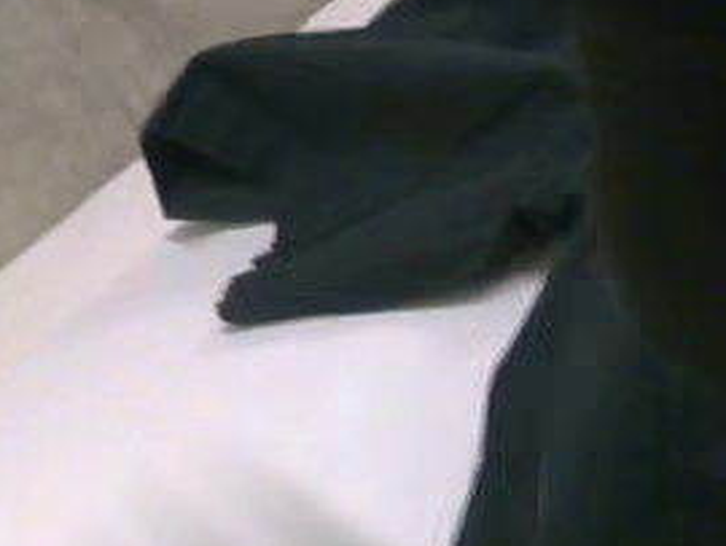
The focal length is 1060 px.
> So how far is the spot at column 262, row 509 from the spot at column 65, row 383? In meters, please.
0.174 meters
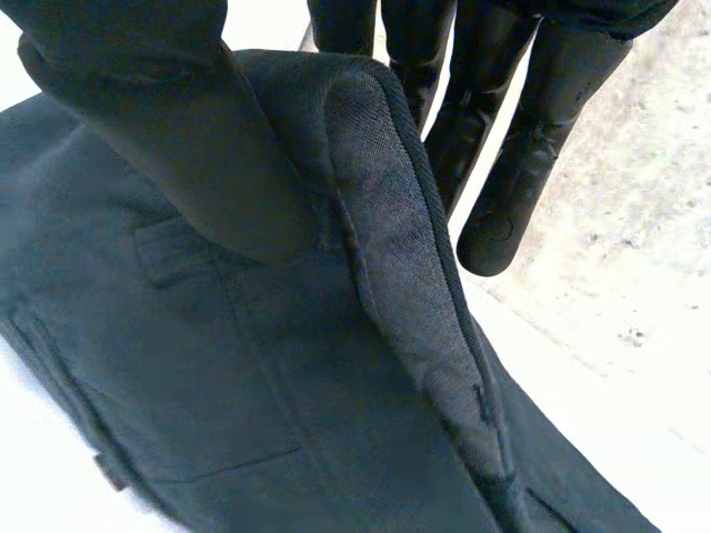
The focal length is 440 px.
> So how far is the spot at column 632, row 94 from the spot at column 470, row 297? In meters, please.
0.332 meters
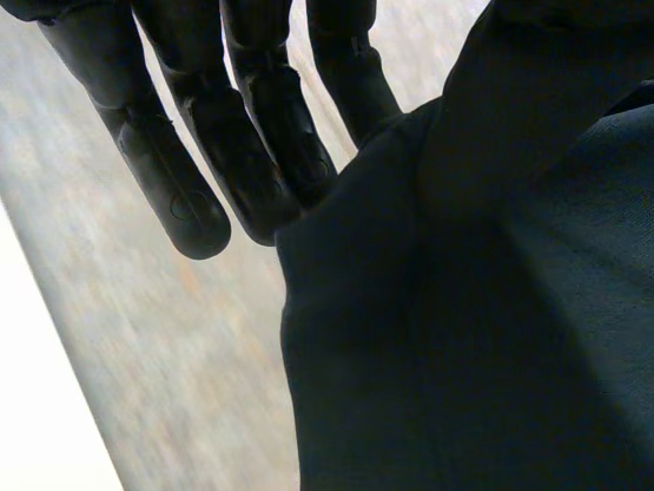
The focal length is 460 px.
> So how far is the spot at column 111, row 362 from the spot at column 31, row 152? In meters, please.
0.381 meters
